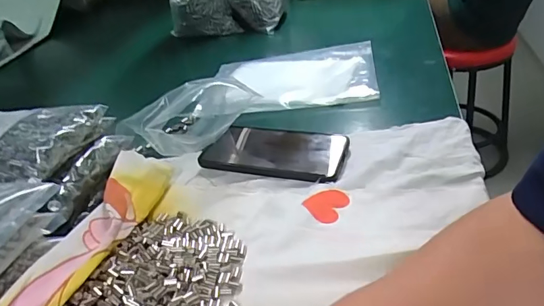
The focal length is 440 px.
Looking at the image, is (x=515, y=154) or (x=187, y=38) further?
(x=515, y=154)

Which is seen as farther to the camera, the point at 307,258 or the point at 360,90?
the point at 360,90

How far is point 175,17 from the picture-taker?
0.916 m

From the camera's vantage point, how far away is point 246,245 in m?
0.399

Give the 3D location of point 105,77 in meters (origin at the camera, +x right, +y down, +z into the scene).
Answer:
(-0.448, -0.203, 1.193)

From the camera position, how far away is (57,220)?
15.51 inches

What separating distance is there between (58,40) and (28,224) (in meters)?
0.921

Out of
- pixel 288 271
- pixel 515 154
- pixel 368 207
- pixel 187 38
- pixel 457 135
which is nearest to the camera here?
pixel 288 271

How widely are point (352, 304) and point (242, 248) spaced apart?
16.4cm

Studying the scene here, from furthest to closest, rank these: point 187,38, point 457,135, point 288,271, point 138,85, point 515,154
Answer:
1. point 515,154
2. point 138,85
3. point 187,38
4. point 457,135
5. point 288,271

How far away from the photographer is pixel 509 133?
1539 mm

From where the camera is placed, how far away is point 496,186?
1.556 m

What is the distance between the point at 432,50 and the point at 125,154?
0.486m

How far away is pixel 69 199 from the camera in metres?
0.430

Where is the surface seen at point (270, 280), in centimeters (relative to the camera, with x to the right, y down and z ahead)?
(-0.1, 10.4, 36.1)

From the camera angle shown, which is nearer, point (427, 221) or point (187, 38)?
point (427, 221)

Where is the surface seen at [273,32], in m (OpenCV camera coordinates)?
(0.003, -0.245, 0.897)

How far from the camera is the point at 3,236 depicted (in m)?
0.339

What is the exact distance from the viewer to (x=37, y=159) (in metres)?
0.406

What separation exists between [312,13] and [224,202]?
0.679 m

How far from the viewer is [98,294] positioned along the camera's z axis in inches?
13.87

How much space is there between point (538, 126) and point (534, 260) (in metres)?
1.565

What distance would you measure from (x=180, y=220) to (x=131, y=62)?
2.626 feet
